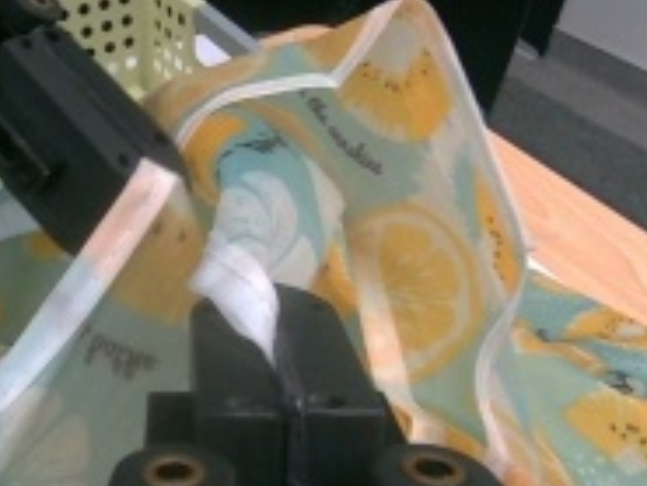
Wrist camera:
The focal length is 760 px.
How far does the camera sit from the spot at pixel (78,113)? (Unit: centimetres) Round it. 13
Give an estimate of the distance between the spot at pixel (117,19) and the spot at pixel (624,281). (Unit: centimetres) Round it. 36
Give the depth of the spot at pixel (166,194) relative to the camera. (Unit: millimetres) 117
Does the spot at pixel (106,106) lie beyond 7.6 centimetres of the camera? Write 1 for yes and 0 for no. 1
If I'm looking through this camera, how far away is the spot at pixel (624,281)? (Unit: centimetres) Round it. 48
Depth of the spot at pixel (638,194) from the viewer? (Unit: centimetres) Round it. 162
